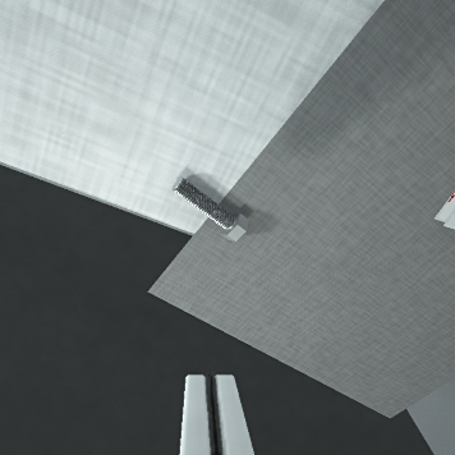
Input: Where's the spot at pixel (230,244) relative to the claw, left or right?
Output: right
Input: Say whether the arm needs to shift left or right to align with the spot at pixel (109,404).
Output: left
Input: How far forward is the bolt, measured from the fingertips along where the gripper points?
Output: approx. 4.2 in
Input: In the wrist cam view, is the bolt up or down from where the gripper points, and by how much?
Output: up 1.0 in
